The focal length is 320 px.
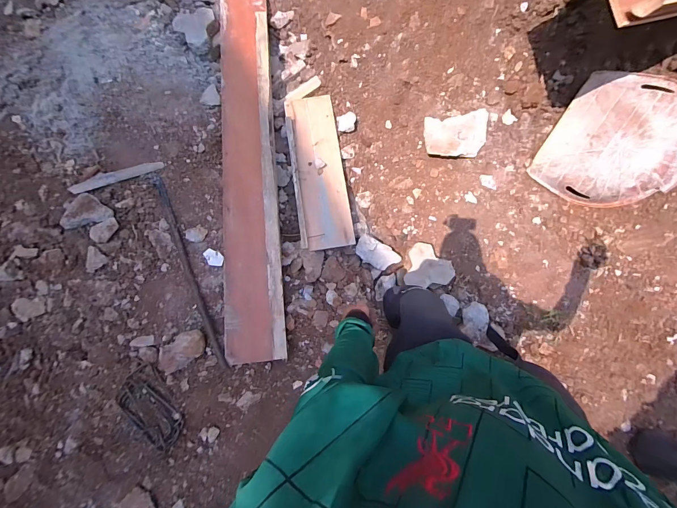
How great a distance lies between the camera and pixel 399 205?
145.3cm

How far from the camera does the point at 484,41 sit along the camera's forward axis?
1.278m

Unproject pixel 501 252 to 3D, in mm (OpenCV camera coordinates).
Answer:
(648, -6, 1292)

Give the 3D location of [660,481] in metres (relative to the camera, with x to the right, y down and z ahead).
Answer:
(1.195, 0.842, 1.204)

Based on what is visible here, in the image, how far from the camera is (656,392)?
1.255 meters

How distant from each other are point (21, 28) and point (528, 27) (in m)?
2.260

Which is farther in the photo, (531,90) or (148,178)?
(148,178)

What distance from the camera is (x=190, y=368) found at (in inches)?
46.17

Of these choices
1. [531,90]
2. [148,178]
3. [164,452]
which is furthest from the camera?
[148,178]

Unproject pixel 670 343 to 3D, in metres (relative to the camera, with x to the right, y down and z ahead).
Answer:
(1.271, 0.342, 1.244)

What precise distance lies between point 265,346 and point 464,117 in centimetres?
113.8

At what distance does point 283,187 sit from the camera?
1492 millimetres

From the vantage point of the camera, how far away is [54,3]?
1570 mm

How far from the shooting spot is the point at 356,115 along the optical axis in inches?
59.26

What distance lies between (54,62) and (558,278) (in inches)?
90.79

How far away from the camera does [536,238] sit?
1.248m

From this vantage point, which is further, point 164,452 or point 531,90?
point 531,90

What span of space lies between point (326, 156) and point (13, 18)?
5.460 feet

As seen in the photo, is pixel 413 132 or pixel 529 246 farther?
pixel 413 132

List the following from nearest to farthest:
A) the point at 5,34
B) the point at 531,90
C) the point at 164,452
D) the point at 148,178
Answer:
the point at 164,452 → the point at 531,90 → the point at 148,178 → the point at 5,34

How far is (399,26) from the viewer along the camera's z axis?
4.556 feet

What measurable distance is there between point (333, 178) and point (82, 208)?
3.292ft

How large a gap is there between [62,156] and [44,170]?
8.6 cm
